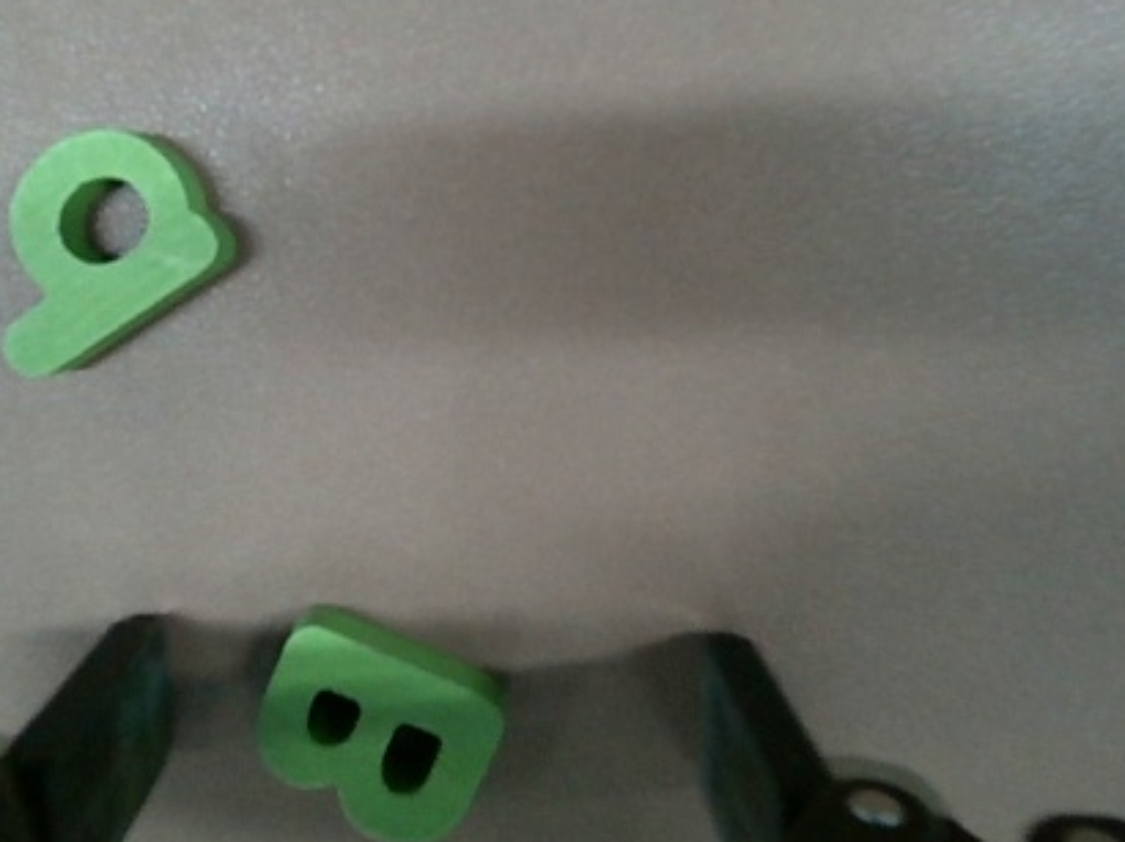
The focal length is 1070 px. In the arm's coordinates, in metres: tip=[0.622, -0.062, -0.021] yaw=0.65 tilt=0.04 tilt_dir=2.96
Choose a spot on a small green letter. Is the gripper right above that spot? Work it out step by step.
Small green letter: pixel (377, 717)
Spot straight below the gripper: (433, 693)
Error right in the picture ~ -0.005 m
Error up in the picture ~ 0.009 m, after correcting for the viewing angle (in raw pixels, the point is below the landing spot)
Picture right, in the arm's axes = (cos(yaw), sin(yaw)) = (cos(0.65), sin(0.65)) = (0.796, 0.605)
Picture up, in the arm's axes = (-sin(yaw), cos(yaw)) = (-0.605, 0.796)
Move = error right * picture right + error up * picture up = -0.005 * (0.796, 0.605) + 0.009 * (-0.605, 0.796) = (-0.009, 0.004) m
New position = tip + move = (0.622, -0.062) + (-0.009, 0.004) = (0.613, -0.058) m
Length of the move = sqrt((-0.009)**2 + 0.004**2) = 0.010 m
Lined up (within 0.02 m)? 0.010 < 0.02, so yes
